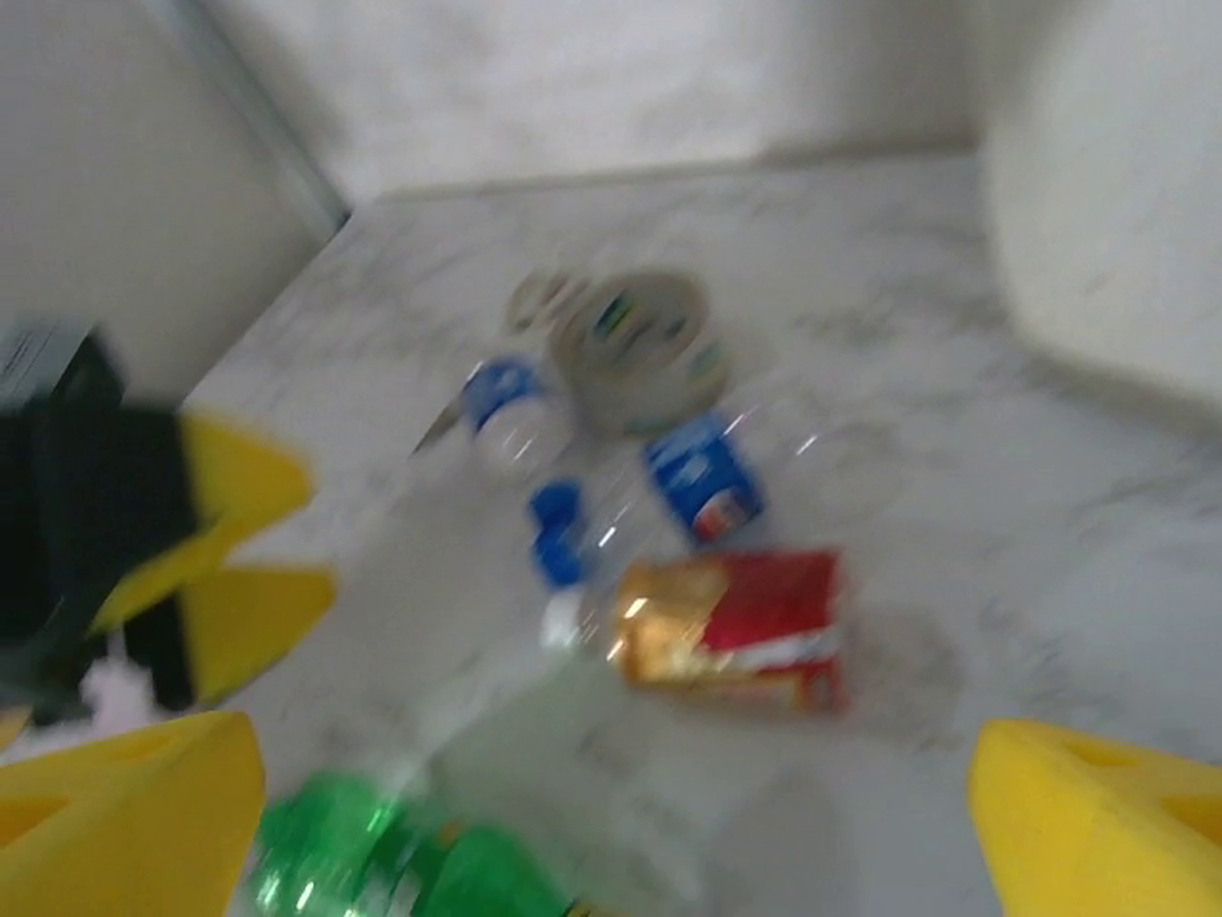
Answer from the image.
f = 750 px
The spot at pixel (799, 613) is 6 cm above the tabletop.
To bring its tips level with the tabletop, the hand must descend 22 cm.
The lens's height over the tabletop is 31 cm.
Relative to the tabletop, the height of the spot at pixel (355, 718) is 0 cm.
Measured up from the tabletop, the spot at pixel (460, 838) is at 5 cm.
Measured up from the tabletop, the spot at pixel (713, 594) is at 6 cm.
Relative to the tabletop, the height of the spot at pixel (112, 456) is 23 cm.
